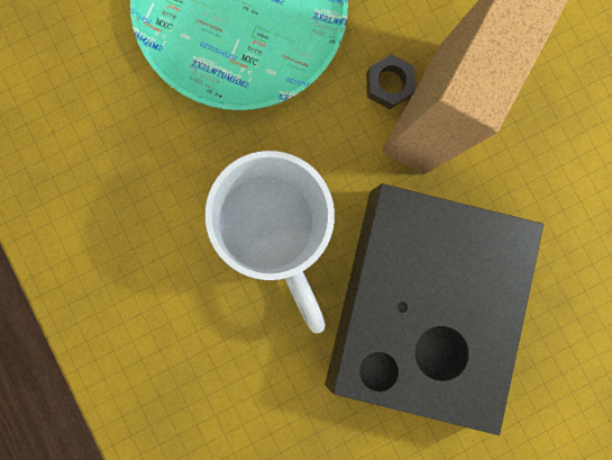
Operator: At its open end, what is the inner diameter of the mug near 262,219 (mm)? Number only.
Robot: 74
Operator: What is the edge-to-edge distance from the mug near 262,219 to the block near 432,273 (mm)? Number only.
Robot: 14
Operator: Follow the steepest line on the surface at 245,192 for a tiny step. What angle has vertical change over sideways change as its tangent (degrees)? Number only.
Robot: 0
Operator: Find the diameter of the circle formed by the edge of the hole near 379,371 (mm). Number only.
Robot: 26
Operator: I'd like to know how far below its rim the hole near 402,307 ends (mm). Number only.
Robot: 6
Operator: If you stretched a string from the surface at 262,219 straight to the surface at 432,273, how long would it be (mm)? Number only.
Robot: 125
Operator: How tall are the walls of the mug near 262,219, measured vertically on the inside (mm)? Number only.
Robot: 68
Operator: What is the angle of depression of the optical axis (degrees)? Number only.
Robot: 84
